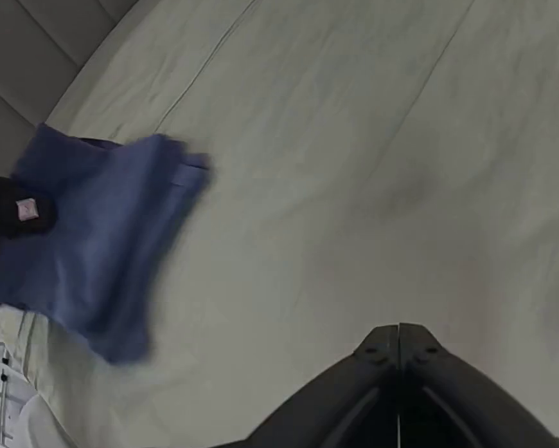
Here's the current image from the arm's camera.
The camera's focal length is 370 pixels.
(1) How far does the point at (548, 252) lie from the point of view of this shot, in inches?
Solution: approx. 5.4 in
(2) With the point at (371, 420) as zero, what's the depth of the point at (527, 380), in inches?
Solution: approx. 2.2 in
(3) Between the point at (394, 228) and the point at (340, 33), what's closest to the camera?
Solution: the point at (394, 228)
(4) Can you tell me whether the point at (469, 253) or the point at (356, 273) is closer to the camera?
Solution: the point at (469, 253)
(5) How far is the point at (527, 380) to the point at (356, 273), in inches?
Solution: approx. 4.0 in
